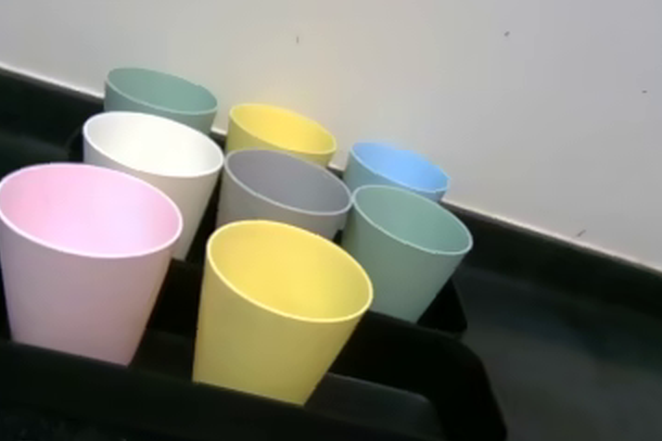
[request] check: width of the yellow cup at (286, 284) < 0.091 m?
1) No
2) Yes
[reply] 2) Yes
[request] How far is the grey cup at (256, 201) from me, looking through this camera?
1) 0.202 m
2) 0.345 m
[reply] 2) 0.345 m
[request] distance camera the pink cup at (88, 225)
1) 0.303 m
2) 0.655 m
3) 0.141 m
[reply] 1) 0.303 m
